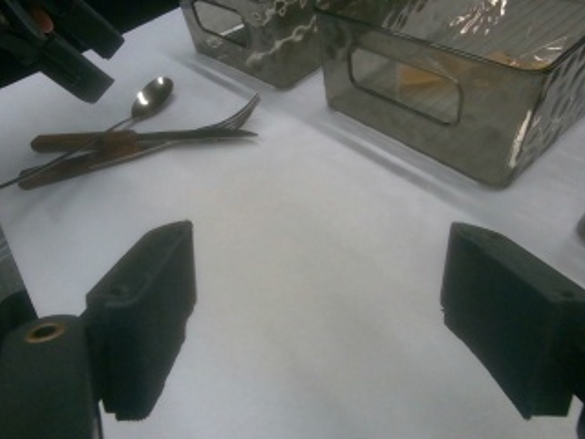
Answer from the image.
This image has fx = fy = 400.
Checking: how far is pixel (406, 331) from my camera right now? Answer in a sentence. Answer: The depth is 189 mm.
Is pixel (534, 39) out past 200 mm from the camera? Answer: yes
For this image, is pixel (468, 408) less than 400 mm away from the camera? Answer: yes
